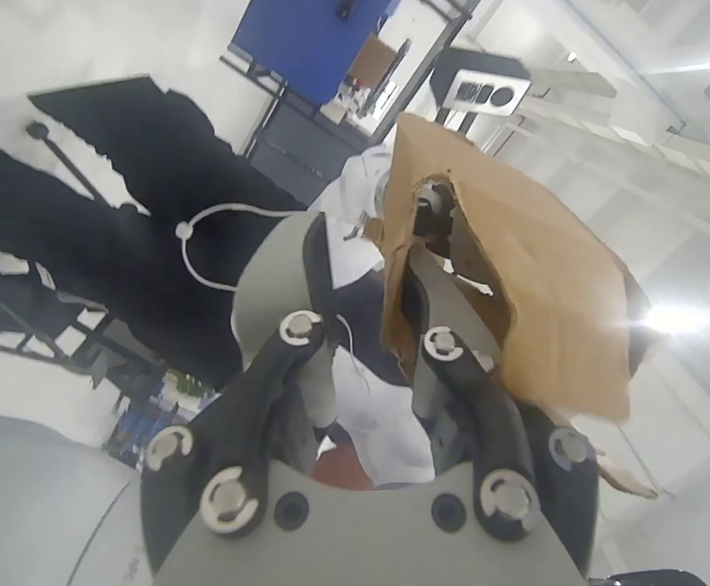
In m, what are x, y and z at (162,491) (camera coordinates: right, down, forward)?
(-0.035, 0.036, 0.070)

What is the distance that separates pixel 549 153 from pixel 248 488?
8.571m

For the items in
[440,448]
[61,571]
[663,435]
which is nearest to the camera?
[440,448]

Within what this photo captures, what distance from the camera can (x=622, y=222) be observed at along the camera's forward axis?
5763mm

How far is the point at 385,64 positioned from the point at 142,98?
1.592 ft

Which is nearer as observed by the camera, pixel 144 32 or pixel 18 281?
pixel 144 32

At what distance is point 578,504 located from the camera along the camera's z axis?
0.218ft

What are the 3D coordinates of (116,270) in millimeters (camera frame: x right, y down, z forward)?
(-418, -38, 655)

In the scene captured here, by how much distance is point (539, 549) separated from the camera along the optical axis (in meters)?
0.059

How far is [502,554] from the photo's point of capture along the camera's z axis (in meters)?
0.059

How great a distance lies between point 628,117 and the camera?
17.470ft

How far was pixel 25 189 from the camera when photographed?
0.656 meters

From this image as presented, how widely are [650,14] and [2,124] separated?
778.6 centimetres

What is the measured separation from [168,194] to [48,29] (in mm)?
539

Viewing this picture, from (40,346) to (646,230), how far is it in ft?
23.484

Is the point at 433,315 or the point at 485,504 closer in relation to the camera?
the point at 485,504

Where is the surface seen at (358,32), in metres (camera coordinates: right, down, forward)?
(0.004, -0.416, 0.551)

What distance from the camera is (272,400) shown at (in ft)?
0.267

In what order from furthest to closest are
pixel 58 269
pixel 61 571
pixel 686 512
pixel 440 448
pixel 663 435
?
pixel 663 435, pixel 686 512, pixel 58 269, pixel 61 571, pixel 440 448

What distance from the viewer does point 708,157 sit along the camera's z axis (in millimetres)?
4638

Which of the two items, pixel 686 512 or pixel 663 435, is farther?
pixel 663 435

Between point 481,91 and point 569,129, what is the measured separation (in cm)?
826.3

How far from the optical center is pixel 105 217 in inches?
26.54
